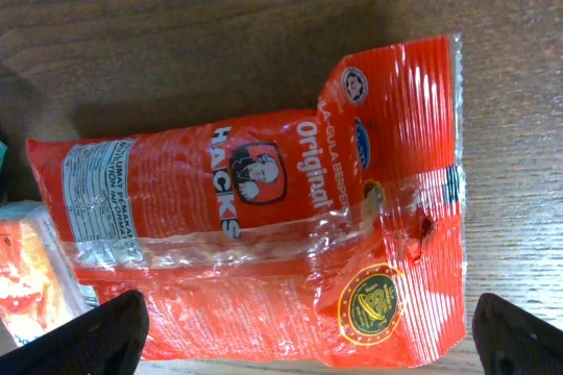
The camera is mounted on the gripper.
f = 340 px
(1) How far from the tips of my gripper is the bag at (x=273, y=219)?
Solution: 2.7 cm.
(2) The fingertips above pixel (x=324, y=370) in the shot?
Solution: Yes.
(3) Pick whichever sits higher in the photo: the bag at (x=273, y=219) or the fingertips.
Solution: The bag at (x=273, y=219).
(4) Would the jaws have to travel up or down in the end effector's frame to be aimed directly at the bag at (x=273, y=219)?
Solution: Up.
